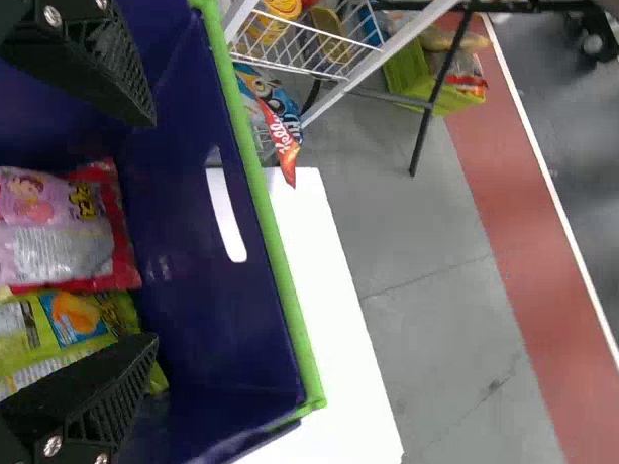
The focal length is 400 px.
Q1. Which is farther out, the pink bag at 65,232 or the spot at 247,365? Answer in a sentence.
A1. Measured from the camera, the farther of the pink bag at 65,232 and the spot at 247,365 is the pink bag at 65,232.

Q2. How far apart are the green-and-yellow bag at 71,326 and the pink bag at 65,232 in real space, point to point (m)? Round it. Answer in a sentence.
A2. Measured in 3D, the distance from the green-and-yellow bag at 71,326 to the pink bag at 65,232 is 0.11 m.

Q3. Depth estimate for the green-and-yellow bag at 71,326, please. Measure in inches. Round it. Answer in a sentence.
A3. From the lens, the green-and-yellow bag at 71,326 is about 17 in away.

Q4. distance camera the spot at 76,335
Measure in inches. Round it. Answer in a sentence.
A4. The camera is separated from the spot at 76,335 by 17 in.

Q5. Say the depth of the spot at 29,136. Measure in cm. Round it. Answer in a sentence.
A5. The z-distance from the camera to the spot at 29,136 is 44 cm.

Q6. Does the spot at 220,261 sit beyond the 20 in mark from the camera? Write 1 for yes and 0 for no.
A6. 0

